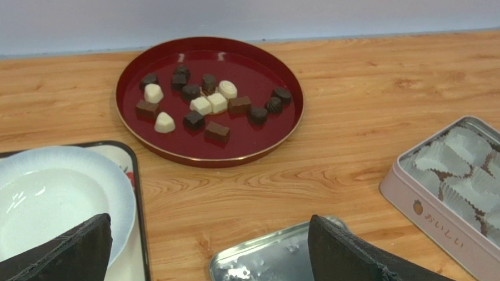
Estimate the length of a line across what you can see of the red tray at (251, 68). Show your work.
True size ≈ 29.9 cm
Opposite edges: (116, 102), (303, 102)
Size in pixels = 303 - 116 = 187 px
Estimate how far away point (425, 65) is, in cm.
69.6
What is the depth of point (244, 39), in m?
0.734
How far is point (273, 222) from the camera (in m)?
0.465
